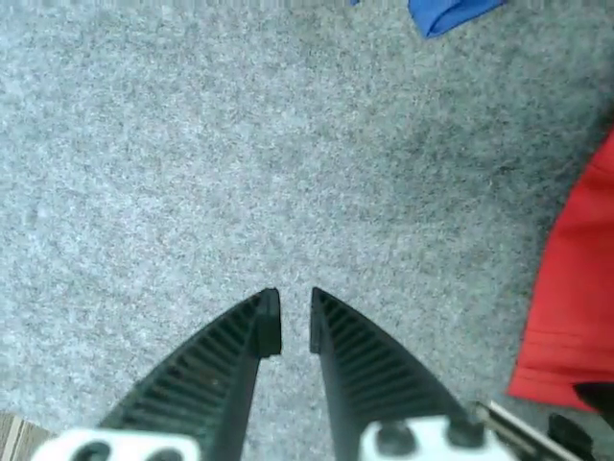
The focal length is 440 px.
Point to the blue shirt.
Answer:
(451, 12)

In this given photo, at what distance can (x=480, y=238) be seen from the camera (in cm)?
20.1

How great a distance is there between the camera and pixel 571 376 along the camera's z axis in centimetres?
21.3

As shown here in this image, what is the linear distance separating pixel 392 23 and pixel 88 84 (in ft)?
0.41

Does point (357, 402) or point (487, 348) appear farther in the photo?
point (487, 348)

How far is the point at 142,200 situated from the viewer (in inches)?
7.87

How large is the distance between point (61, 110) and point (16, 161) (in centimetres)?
3.2

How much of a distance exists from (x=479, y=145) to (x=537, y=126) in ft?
0.08

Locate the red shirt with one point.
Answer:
(576, 288)

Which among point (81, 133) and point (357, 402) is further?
point (81, 133)

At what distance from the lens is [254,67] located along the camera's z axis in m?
0.18

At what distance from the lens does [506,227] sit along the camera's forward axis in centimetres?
19.9

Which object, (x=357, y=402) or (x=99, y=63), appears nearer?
(x=357, y=402)

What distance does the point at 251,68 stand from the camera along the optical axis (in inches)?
7.00

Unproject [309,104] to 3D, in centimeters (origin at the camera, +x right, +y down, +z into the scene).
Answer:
(0.5, -5.2, 18.2)

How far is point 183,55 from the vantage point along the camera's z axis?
0.18m

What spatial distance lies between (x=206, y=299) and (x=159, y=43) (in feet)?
0.38

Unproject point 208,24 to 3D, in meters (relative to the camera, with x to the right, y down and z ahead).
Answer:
(-0.035, -0.080, 0.173)

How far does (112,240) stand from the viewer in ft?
0.68
